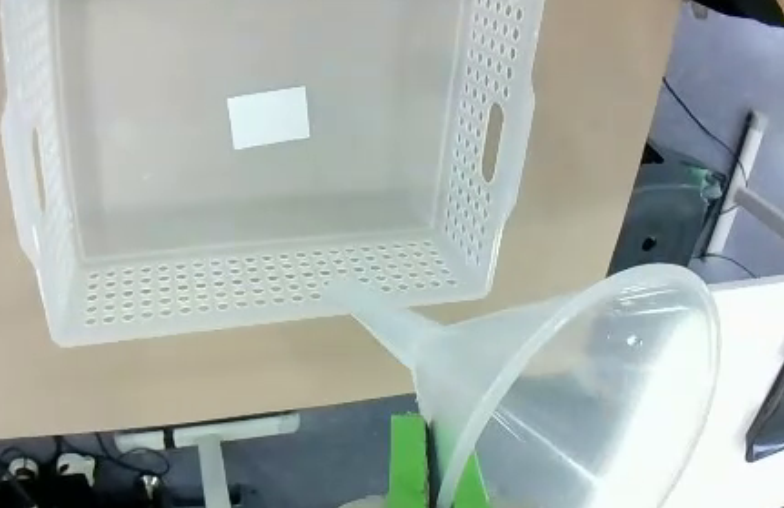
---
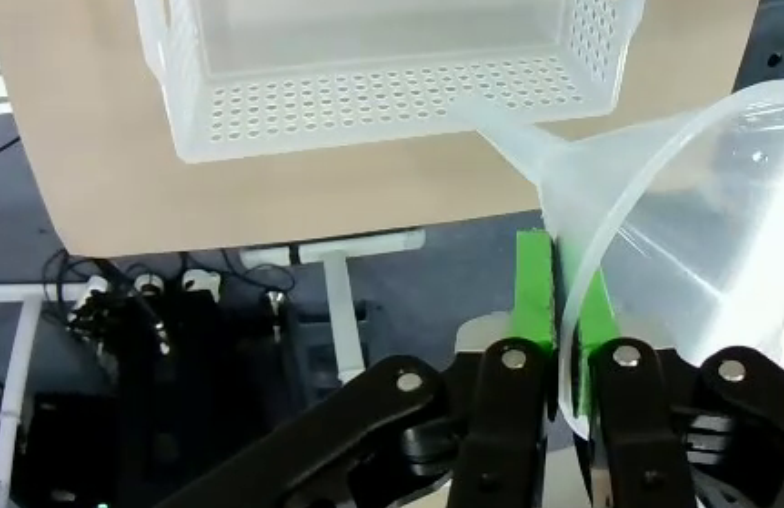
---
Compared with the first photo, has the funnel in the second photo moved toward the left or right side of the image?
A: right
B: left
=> A
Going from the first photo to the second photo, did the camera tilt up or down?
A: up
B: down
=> B
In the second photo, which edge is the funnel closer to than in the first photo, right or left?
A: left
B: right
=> B
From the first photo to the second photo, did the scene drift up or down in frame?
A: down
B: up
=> B
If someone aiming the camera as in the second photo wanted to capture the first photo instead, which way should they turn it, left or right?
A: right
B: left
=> A
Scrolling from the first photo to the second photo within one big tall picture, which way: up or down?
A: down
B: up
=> A
